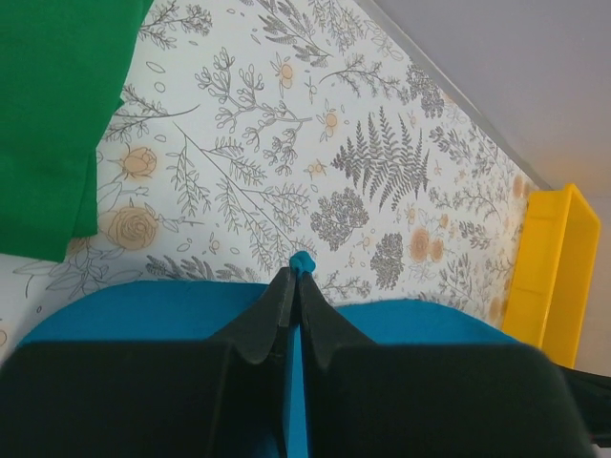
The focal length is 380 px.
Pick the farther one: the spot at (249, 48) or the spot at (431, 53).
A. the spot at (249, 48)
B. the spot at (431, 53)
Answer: B
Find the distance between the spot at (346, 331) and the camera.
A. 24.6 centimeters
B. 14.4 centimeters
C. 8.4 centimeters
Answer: C
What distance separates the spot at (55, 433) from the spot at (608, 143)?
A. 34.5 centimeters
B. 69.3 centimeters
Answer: B
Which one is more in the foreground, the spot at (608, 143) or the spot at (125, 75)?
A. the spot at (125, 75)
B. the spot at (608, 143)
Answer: A
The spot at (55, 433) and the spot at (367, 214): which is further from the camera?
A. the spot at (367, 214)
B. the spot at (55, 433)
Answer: A
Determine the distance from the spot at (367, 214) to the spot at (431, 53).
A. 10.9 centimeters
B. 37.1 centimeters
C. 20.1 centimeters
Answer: C
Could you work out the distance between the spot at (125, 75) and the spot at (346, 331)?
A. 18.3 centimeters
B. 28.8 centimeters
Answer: A
